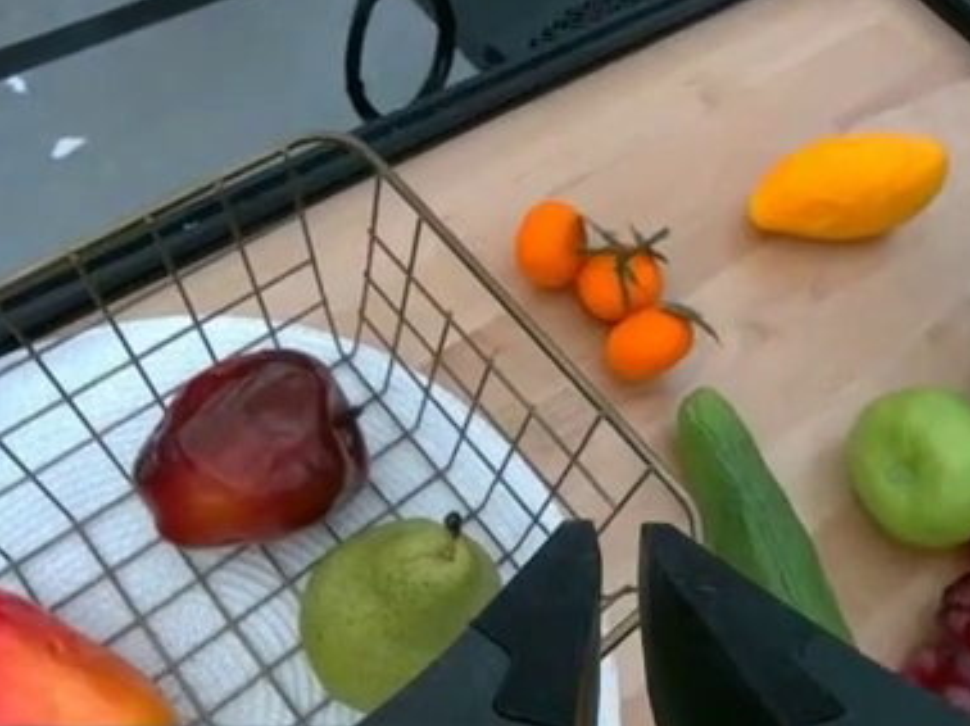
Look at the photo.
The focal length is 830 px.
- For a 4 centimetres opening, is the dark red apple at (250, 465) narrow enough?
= no
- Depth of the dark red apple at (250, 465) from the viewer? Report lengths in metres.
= 0.317
